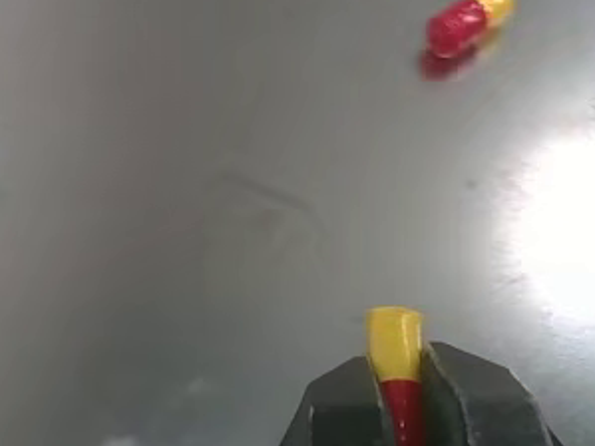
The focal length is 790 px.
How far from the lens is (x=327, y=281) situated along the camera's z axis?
116mm

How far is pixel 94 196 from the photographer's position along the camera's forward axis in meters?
0.122

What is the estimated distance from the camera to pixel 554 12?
15.4 centimetres

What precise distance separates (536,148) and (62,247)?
0.079m

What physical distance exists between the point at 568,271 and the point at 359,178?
1.42 inches

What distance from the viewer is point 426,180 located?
5.04 inches

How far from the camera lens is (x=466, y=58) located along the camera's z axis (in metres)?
0.145

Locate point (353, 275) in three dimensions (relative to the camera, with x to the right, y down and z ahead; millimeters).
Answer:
(8, 8, 117)

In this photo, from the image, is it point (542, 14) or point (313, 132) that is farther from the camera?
point (542, 14)

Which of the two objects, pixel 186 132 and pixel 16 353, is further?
pixel 186 132

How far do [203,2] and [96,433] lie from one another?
8.3 centimetres

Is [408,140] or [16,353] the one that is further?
[408,140]

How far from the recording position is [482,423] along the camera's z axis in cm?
7.3

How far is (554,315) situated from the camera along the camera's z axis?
0.115m

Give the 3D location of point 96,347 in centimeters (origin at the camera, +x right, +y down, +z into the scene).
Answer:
(-2.7, 1.7, 10.7)

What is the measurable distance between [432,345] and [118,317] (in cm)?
4.4

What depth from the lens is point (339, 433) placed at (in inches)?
2.94

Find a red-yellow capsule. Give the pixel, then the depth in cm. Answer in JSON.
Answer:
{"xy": [391, 349], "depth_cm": 10.1}
